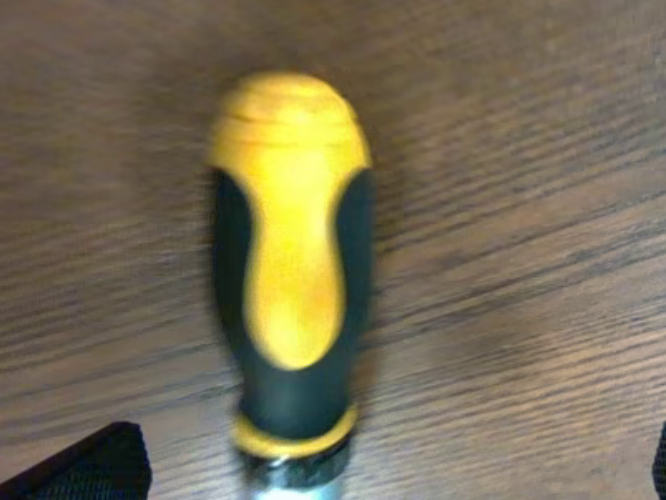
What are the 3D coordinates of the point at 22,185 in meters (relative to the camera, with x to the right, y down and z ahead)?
(-0.067, -0.014, 0.127)

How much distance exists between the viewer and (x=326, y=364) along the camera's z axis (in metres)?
0.093

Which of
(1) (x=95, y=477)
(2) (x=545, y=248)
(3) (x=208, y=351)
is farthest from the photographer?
(3) (x=208, y=351)

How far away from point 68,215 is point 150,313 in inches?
1.08

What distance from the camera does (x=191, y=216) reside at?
0.121 metres

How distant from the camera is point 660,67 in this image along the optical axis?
0.095 m

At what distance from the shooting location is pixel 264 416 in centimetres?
9.8

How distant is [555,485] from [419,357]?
4.4cm

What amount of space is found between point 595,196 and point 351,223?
5.2 centimetres

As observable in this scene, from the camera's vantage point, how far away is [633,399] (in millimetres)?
109

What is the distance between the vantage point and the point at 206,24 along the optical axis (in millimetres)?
111

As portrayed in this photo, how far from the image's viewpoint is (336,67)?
108mm

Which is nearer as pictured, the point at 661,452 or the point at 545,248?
the point at 661,452

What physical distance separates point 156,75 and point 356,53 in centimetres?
4.1

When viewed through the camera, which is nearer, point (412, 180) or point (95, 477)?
point (95, 477)

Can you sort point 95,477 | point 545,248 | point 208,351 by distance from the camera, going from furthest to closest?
point 208,351 > point 545,248 > point 95,477

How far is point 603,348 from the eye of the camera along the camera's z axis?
10.8 cm

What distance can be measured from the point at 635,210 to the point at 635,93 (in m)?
0.023

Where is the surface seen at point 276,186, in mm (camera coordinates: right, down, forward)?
(-8, -10, 84)

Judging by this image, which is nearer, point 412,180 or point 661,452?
point 661,452

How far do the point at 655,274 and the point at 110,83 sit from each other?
0.119 m

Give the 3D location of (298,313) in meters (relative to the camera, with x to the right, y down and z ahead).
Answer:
(-0.005, 0.010, 0.088)

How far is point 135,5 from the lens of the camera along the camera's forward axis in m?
0.114
